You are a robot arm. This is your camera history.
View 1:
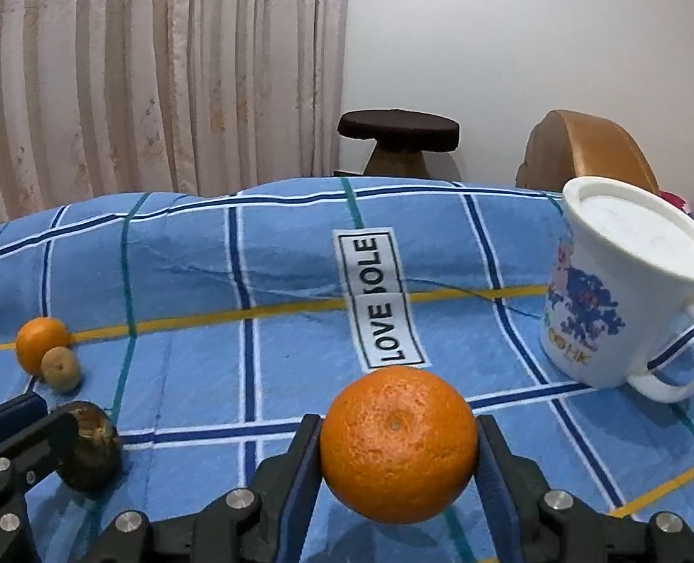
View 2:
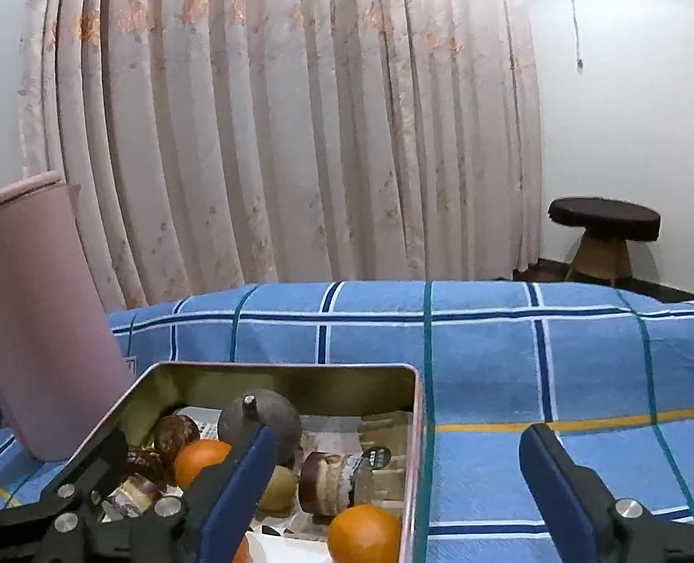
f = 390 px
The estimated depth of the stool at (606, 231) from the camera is 1538 millimetres.
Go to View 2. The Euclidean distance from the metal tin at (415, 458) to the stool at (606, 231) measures 1857 millimetres.
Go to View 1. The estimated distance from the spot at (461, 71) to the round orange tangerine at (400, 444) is 2340 millimetres.
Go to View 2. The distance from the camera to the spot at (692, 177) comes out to 1494 millimetres.
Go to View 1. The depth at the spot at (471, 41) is 1836 millimetres.
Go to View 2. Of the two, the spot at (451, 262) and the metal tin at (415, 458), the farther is the spot at (451, 262).
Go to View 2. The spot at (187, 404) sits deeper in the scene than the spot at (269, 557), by 125 millimetres.
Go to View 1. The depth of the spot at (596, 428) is 160 millimetres.
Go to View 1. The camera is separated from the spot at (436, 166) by 2302 millimetres.
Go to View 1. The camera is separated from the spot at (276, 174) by 1967 millimetres.
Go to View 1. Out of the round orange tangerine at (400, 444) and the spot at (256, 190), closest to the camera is the round orange tangerine at (400, 444).
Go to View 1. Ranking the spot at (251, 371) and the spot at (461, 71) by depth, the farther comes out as the spot at (461, 71).
